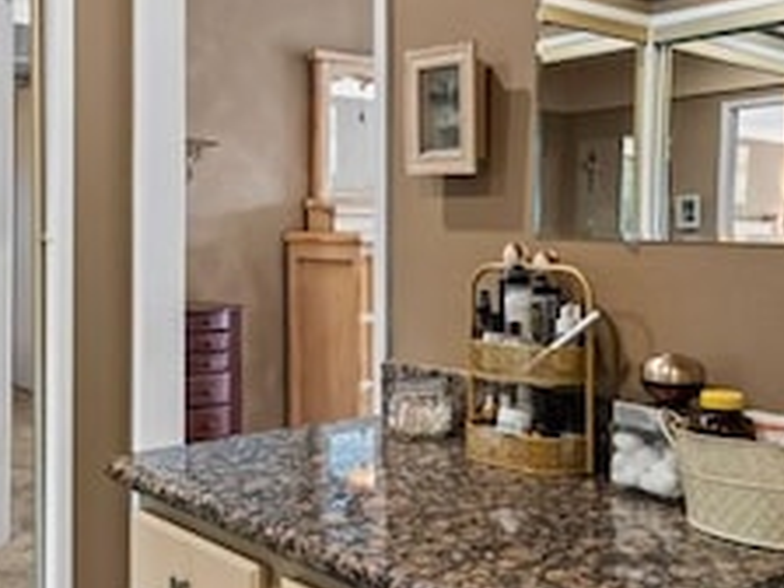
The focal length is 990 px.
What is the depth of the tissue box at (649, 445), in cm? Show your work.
Opposite edges: (645, 404), (645, 496)
Actual span ≈ 14.2 cm
Span in pixels = 496 - 404 = 92 px
Distance from the camera = focal length × actual span / span in pixels = 990 × 14.2 / 92 = 152.8 cm
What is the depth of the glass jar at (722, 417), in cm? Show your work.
Opposite edges: (687, 422), (755, 422)
Actual span ≈ 9.8 cm
Span in pixels = 755 - 687 = 68 px
Distance from the camera = focal length × actual span / span in pixels = 990 × 9.8 / 68 = 142.7 cm
